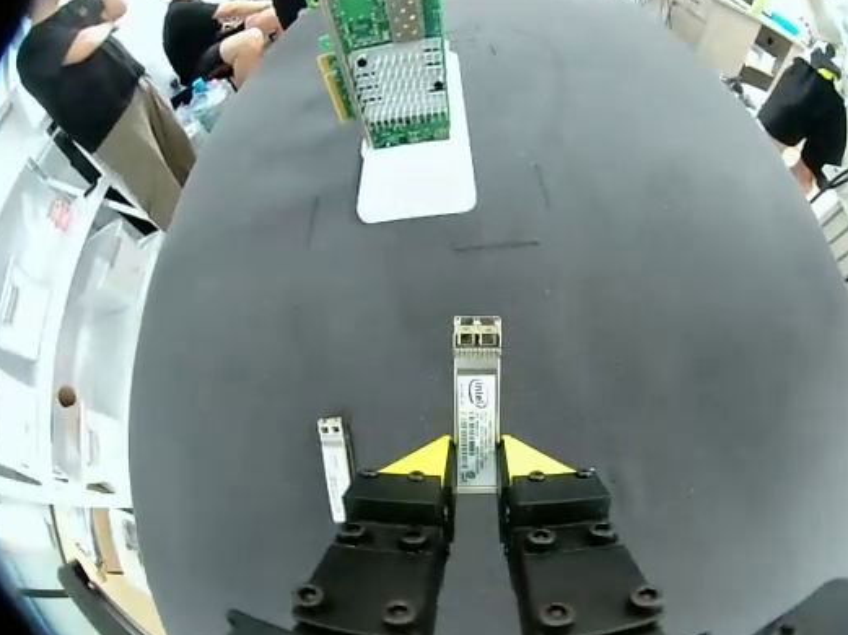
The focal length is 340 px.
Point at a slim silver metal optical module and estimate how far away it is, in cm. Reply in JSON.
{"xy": [476, 334], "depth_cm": 10.7}
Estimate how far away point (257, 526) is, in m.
0.142
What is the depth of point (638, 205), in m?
0.220
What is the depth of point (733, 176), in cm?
23.7
